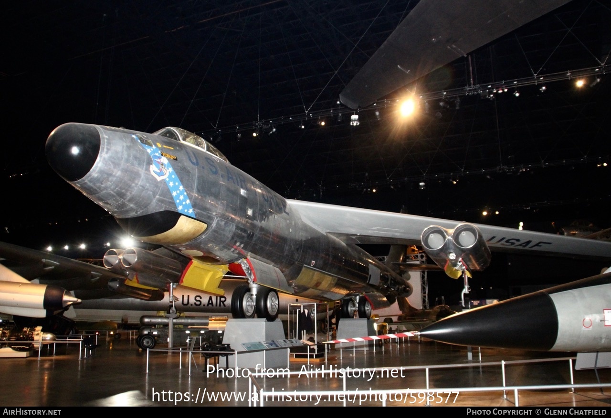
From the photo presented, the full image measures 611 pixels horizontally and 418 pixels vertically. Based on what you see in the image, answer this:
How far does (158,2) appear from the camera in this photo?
12.4 metres

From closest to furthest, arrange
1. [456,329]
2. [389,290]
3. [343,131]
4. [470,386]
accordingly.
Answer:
[456,329]
[470,386]
[389,290]
[343,131]

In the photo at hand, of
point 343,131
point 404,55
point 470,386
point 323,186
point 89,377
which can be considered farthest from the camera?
point 323,186

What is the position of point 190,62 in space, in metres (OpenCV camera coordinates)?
(-3.83, -4.89, 14.99)

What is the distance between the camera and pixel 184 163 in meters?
7.36

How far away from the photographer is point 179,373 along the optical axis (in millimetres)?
9672

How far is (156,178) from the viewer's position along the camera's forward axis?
6828 mm

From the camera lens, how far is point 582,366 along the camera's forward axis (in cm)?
586

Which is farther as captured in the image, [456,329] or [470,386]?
[470,386]

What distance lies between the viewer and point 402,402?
20.4 ft

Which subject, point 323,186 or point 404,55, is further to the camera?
point 323,186

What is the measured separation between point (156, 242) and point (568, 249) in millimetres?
9603

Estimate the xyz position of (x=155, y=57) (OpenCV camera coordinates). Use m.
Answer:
(-4.95, -4.99, 14.80)

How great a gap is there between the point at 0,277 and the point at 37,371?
22.8ft

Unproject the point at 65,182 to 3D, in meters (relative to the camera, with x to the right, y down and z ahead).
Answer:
(-12.96, -1.42, 24.20)

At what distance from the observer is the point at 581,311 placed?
4758 mm

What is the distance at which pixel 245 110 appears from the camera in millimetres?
17656

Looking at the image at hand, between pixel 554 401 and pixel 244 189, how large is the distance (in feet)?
19.4

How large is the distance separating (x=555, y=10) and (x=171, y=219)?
12708 millimetres

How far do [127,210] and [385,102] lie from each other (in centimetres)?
1137

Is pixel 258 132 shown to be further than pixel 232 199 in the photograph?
Yes

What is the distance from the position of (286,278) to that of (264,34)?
8.13m

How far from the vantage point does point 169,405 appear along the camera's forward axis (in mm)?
6141
